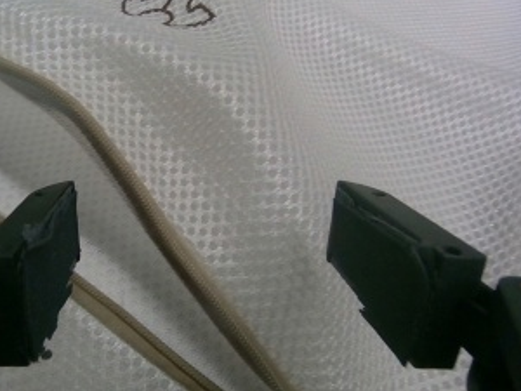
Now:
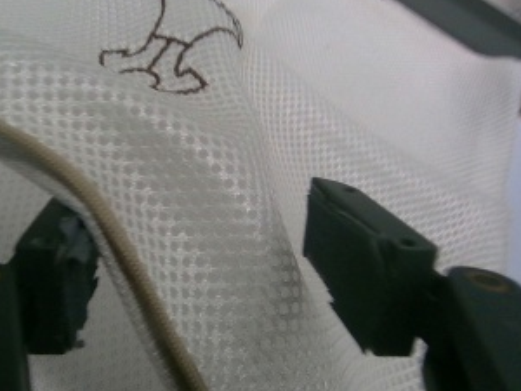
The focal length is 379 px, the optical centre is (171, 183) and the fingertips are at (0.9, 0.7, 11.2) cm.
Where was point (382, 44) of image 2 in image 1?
out of view
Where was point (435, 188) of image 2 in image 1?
[495, 85]
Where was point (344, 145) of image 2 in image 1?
[382, 58]
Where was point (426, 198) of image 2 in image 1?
[484, 98]
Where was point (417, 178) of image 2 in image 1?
[471, 78]
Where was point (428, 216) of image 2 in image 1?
[488, 115]
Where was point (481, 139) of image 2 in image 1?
out of view
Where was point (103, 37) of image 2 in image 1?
out of view
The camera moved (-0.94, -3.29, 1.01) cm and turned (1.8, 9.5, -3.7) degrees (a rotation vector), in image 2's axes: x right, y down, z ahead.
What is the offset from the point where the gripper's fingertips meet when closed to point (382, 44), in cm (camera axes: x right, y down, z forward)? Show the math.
In image 1: out of view, so can't triangulate
Depth ≈ 29.1 cm
Right of the camera ≈ 16.4 cm
Down from the camera ≈ -10.8 cm
Offset = (right, down, depth) - fingertips = (16.4, -10.8, 29.1) - (0.9, 0.7, 11.2) = (15.5, -11.5, 17.9) cm
Between the fingers? no
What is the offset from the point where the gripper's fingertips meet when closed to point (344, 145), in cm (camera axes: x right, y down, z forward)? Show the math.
In image 1: (382, 58)
Lens distortion: small
With the camera's turn undone = (382, 58) rotated by (-1.8, -9.5, 3.7) degrees = (311, 90)
Parallax in y = 90 - 145 = -55 px
Pixels from centre = 90 - 183 = -93 px
Depth = (focal length * move down - pixels from centre * move ahead) / parallax = (379 * (-3.29) - (-93) * 1.01) / (-55) = (-1246.91 - (-93.93)) / (-55) = -1152.98 / (-55) = 21.0 cm
Right of the camera = (x - centre x) * depth / focal length = (344 - 171) * 21.0 / 379 = 9.6 cm
Down from the camera = (y - centre y) * depth / focal length = (145 - 183) * 21.0 / 379 = -2.1 cm
Offset = (right, down, depth) - fingertips = (9.6, -2.1, 21.0) - (0.9, 0.7, 11.2) = (8.7, -2.8, 9.8) cm
Between the fingers? no
